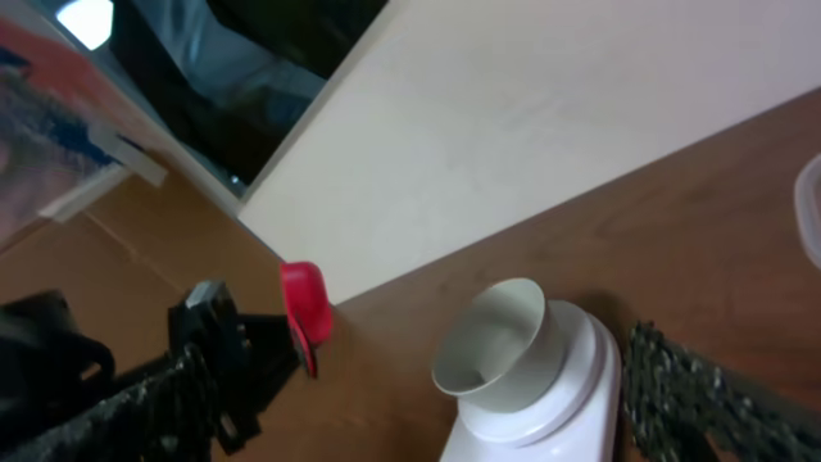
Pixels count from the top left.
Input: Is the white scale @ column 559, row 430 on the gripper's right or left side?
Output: right
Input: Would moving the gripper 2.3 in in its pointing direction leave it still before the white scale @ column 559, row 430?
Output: yes
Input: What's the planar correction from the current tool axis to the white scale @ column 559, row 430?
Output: right 4.4 in and down 7.4 in
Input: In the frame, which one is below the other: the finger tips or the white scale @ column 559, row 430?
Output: the white scale @ column 559, row 430
